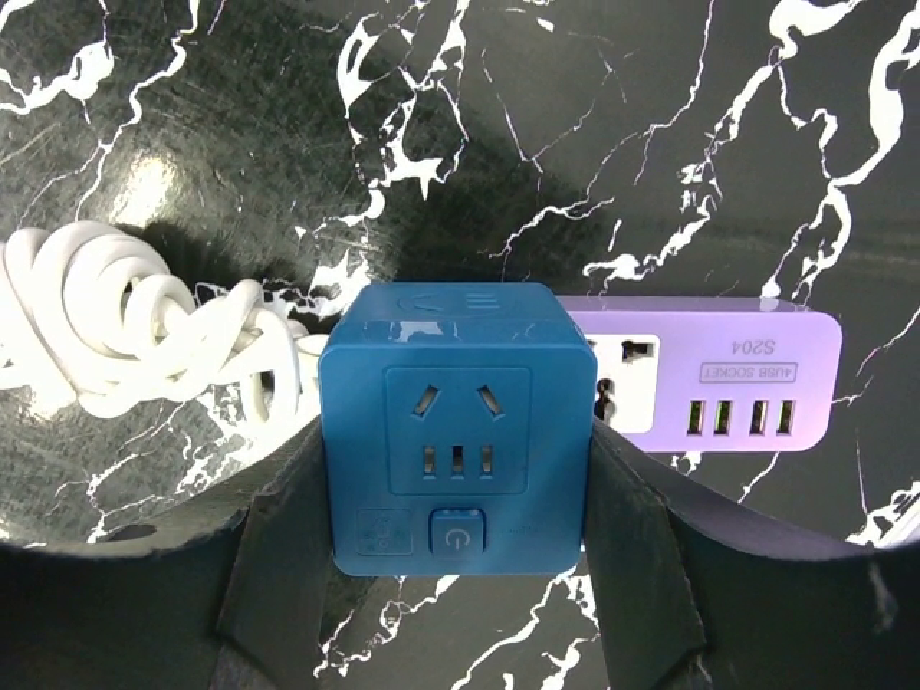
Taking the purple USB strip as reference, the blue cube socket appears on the left side in the photo.
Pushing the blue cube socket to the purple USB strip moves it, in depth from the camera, farther
